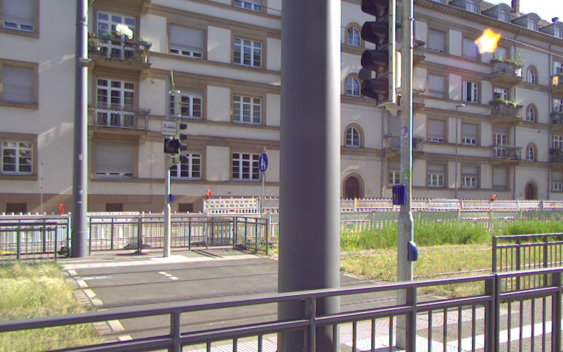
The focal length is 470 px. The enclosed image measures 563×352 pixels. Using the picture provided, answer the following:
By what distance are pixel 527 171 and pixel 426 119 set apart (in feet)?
39.9

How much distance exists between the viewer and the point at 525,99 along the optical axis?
39904 millimetres

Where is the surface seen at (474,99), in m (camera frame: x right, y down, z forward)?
(15.11, -5.68, 36.90)

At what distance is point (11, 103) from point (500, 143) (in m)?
33.1

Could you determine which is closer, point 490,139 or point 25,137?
point 25,137

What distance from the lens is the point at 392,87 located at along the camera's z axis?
192 inches

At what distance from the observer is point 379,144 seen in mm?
31902

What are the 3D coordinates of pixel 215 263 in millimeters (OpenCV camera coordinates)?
(-1467, 1874, 10489)

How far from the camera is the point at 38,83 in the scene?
2219 centimetres

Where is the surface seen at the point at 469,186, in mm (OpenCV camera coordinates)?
(14429, 760, 36162)

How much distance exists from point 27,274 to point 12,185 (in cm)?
1504

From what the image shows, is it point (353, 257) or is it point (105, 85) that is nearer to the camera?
point (353, 257)

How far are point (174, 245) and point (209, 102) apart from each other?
13.1 meters

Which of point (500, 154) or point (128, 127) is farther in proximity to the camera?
point (500, 154)

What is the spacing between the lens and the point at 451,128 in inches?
1396

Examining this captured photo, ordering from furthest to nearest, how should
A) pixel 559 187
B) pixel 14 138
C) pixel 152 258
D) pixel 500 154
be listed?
pixel 559 187 > pixel 500 154 > pixel 14 138 > pixel 152 258

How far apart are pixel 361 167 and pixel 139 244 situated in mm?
19148

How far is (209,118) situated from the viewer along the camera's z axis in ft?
85.6

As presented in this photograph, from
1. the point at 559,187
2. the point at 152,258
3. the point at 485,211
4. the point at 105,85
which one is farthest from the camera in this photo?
the point at 559,187

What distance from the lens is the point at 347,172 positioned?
3063 cm

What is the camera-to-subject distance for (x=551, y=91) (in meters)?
41.7

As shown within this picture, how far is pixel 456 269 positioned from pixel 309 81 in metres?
8.35

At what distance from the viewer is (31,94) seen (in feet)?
72.4
